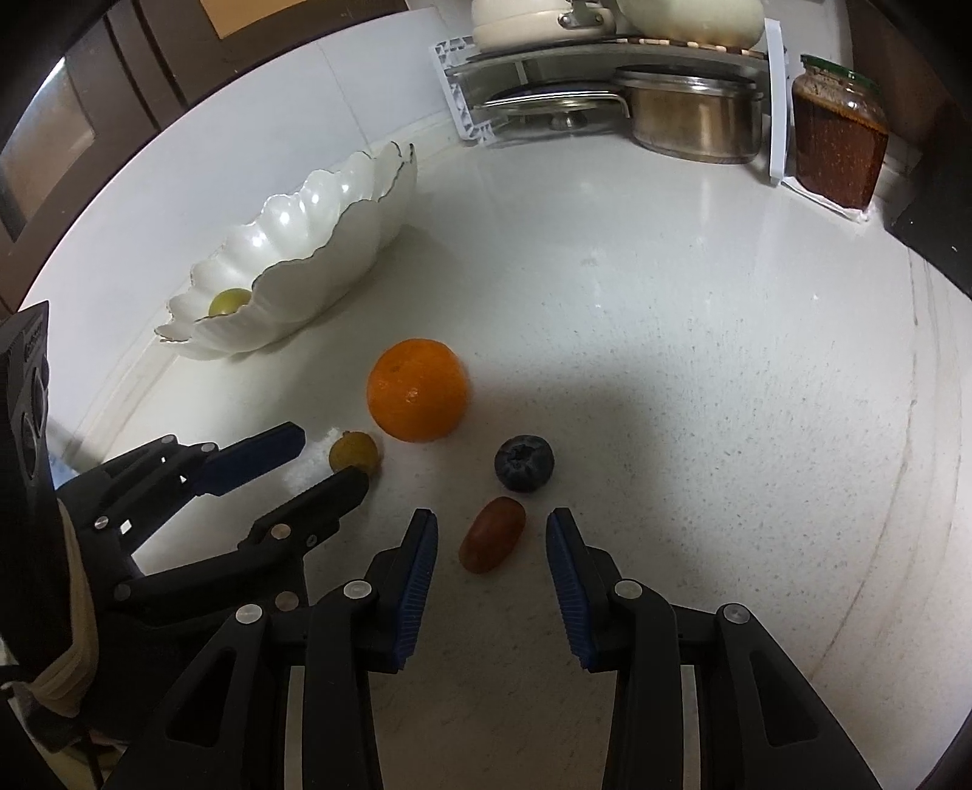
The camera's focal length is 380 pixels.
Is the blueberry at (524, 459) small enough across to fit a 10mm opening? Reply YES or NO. NO
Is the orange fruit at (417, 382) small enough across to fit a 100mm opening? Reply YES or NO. YES
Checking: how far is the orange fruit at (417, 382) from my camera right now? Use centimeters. 14.7cm
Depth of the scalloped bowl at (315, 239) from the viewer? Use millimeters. 348mm
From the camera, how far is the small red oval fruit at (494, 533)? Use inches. 4.9in
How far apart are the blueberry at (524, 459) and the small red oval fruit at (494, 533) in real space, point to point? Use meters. 0.029m
